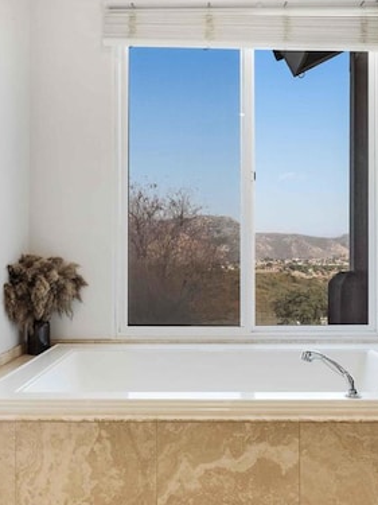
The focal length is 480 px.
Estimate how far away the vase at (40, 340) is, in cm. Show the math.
Edge pixels: (38, 321), (38, 354)
Physical size ≈ 16.7 cm
Apparent size = 354 − 321 = 33 px
Depth = focal length × physical size ÷ apparent size = 480 × 16.7 ÷ 33 = 242.9 cm
